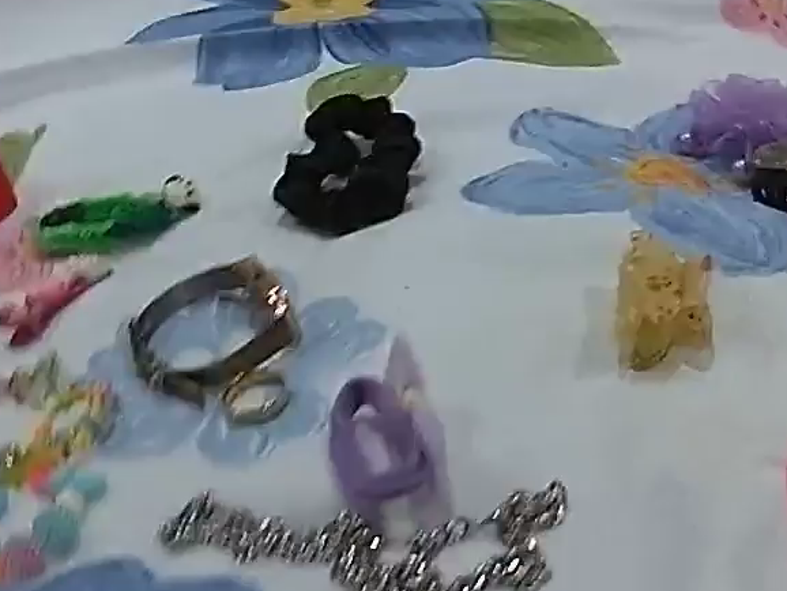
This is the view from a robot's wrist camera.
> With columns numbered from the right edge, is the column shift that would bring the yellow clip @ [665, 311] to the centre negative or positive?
positive
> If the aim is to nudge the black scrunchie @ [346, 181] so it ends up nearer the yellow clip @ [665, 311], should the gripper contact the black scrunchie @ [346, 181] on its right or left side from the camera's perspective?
left
